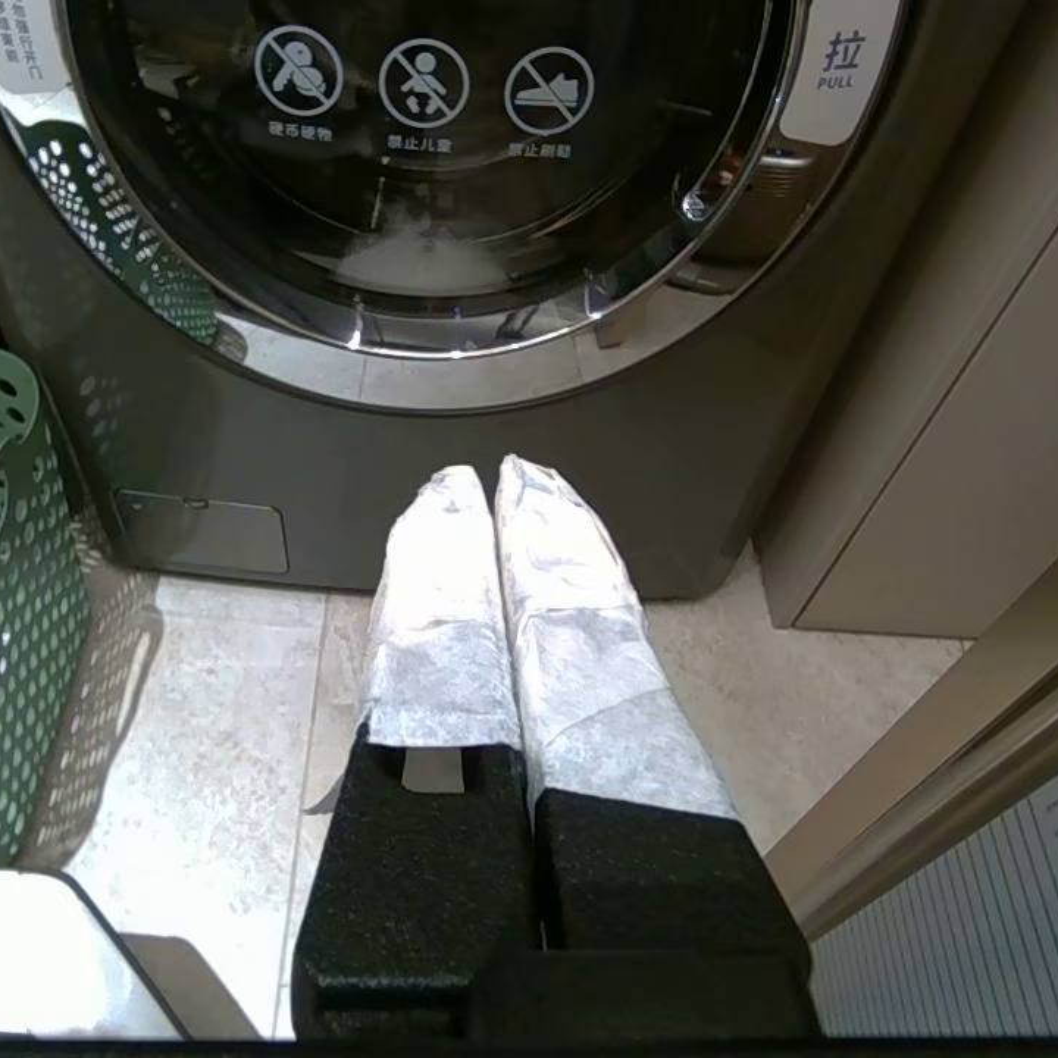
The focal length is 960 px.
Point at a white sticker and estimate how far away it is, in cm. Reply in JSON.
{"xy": [823, 97], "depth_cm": 54.7}
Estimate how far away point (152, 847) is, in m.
0.829
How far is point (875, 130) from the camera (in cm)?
56.7
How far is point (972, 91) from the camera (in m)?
0.559
